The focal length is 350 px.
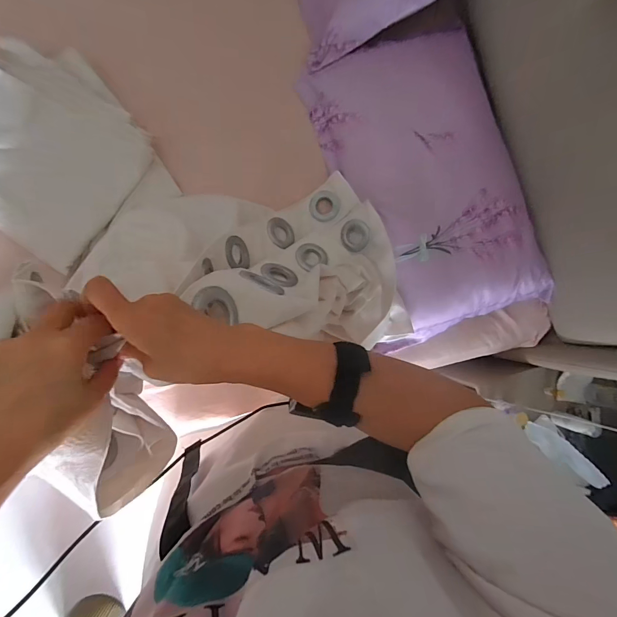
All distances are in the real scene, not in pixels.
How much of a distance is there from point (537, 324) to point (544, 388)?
0.590ft

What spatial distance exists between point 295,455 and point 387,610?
0.21 meters

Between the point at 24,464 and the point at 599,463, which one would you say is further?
the point at 599,463

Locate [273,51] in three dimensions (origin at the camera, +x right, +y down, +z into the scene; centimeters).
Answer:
(-11.0, -81.9, 111.7)

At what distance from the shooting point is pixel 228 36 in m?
1.07

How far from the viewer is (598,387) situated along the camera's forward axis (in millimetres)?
881

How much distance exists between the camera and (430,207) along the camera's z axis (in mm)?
788

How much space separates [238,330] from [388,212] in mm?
635

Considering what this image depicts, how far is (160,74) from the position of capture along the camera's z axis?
42.22 inches

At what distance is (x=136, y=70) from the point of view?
3.427 ft

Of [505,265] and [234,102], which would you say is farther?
[234,102]

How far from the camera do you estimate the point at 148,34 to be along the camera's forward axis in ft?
3.29

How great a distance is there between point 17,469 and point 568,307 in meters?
1.03

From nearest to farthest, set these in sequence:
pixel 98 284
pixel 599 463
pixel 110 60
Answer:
pixel 98 284 → pixel 599 463 → pixel 110 60

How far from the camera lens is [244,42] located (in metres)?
1.10

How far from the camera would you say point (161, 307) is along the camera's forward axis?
276 millimetres

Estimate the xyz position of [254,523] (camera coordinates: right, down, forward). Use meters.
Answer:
(-0.045, 0.178, 0.291)

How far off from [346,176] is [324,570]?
799 millimetres

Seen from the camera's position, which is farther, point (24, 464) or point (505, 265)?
point (505, 265)

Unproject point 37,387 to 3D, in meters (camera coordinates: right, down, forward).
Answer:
(-0.180, 0.053, 0.234)

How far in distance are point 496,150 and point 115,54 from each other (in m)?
1.07

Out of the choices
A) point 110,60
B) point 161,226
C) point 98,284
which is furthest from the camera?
point 110,60

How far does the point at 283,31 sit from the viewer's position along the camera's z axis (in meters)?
1.09
